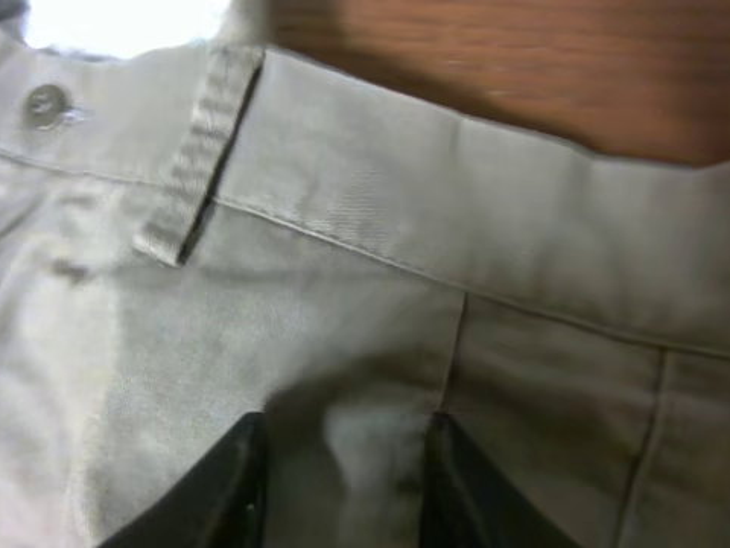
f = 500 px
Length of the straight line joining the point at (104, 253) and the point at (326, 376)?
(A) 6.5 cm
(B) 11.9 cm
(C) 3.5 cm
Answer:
(A) 6.5 cm
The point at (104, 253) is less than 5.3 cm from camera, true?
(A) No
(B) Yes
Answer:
(A) No
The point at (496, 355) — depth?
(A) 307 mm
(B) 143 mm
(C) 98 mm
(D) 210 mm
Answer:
(C) 98 mm
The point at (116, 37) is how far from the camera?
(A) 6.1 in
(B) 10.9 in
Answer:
(A) 6.1 in
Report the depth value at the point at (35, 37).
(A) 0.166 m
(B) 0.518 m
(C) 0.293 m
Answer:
(A) 0.166 m
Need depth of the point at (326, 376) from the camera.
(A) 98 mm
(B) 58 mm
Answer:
(A) 98 mm
